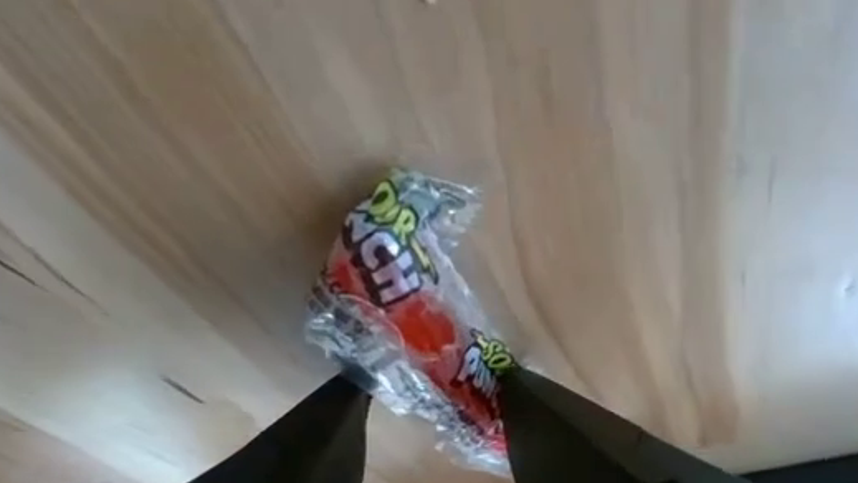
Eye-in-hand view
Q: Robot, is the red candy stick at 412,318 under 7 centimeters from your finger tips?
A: yep
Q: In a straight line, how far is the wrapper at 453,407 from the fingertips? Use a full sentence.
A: The gap between the jaw tips and the wrapper at 453,407 is about 0.01 meters.
